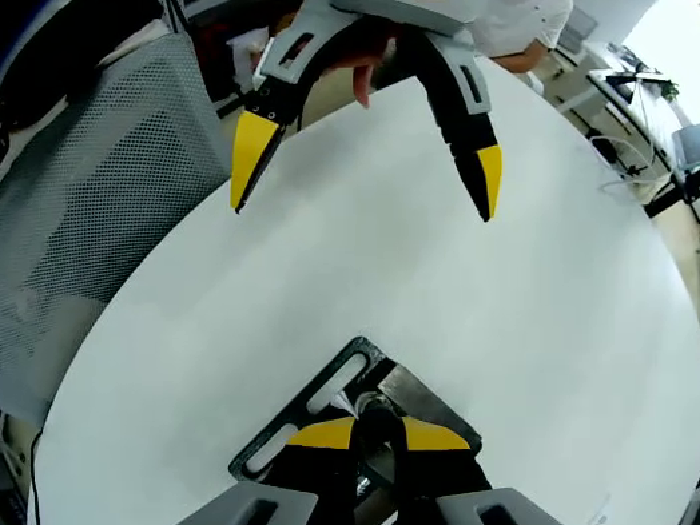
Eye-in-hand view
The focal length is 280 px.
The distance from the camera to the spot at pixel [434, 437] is 80 millimeters.
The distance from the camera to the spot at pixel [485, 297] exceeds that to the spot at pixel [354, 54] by 75 millimeters.
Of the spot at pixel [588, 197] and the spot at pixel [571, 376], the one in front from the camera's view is the spot at pixel [571, 376].
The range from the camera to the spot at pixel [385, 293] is 216 millimeters.
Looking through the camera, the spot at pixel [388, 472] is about 132 millimeters away.
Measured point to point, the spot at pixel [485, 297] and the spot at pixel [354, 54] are 213 millimeters apart.
